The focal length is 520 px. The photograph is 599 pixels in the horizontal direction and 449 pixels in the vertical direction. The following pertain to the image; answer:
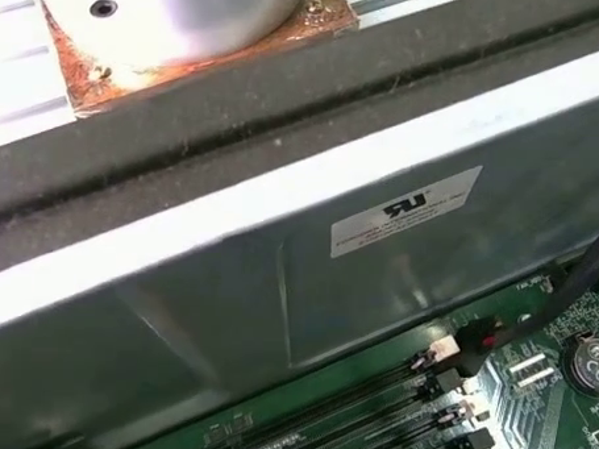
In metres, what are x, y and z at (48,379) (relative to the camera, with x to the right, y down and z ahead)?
(-0.054, 0.034, 0.112)

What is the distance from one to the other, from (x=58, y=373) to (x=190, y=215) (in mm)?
79

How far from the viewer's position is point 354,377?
0.189 meters

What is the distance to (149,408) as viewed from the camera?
0.517 feet

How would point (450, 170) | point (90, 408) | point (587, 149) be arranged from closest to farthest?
1. point (450, 170)
2. point (587, 149)
3. point (90, 408)

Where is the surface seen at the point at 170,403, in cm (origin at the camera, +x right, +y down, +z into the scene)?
(-4.0, 5.6, 16.0)

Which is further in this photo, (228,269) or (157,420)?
(157,420)

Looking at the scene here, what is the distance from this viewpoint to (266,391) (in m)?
0.188

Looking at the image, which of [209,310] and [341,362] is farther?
[341,362]

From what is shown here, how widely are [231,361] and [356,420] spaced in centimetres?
6.3

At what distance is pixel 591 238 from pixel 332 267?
0.144 m

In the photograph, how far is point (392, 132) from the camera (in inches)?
2.22

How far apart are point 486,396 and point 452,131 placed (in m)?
0.157

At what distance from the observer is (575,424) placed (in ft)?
0.597

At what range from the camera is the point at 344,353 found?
7.51 inches

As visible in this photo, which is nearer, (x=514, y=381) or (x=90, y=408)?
(x=90, y=408)

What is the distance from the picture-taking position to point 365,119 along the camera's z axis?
0.057m

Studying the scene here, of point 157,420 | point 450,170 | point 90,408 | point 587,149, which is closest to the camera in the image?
point 450,170

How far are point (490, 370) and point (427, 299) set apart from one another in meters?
0.040

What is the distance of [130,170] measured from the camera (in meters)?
0.053

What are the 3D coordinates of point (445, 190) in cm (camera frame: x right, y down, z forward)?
(2.8, -0.6, 9.8)

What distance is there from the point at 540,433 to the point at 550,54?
0.162m

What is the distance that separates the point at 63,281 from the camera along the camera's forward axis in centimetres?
4.9
